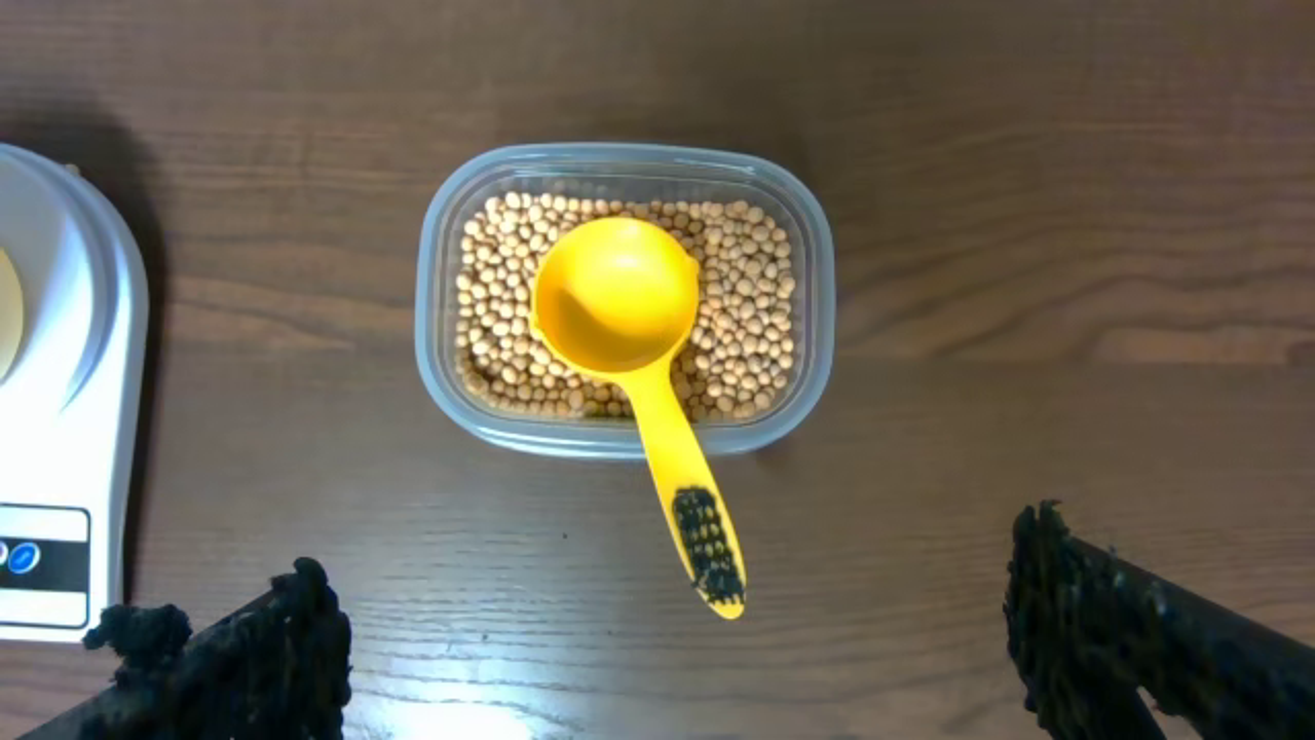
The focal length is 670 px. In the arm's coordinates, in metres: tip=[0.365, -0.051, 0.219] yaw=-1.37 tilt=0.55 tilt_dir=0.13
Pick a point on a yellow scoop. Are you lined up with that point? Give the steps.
Yellow scoop: at (613, 311)
Where the gripper would land: (631, 495)
Offset right in the image ≈ -0.010 m
Offset up in the image ≈ 0.077 m
Image right, in the arm's axes = (cos(yaw), sin(yaw)) = (cos(-1.37), sin(-1.37)) = (0.199, -0.980)
Image up, in the arm's axes = (-sin(yaw), cos(yaw)) = (0.980, 0.199)
Move = offset right * image right + offset up * image up = -0.010 * (0.199, -0.980) + 0.077 * (0.980, 0.199) = (0.073, 0.025) m
Target = tip + move = (0.365, -0.051) + (0.073, 0.025) = (0.438, -0.026) m
Length of the move = sqrt(0.073^2 + 0.025^2) = 0.077 m
Lined up (within 0.02 m)? 0.077 >= 0.02, so no
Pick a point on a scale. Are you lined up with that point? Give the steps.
Scale: at (70, 381)
Where the gripper would land: (631, 495)
Offset right in the image ≈ -0.245 m
Offset up in the image ≈ 0.049 m
Image right, in the arm's axes = (cos(yaw), sin(yaw)) = (cos(-1.37), sin(-1.37)) = (0.199, -0.980)
Image up, in the arm's axes = (-sin(yaw), cos(yaw)) = (0.980, 0.199)
Move = offset right * image right + offset up * image up = -0.245 * (0.199, -0.980) + 0.049 * (0.980, 0.199) = (-0.001, 0.250) m
Target = tip + move = (0.365, -0.051) + (-0.001, 0.250) = (0.364, 0.199) m
Length of the move = sqrt((-0.001)^2 + 0.250^2) = 0.250 m
Lined up (within 0.02 m)? 0.250 >= 0.02, so no
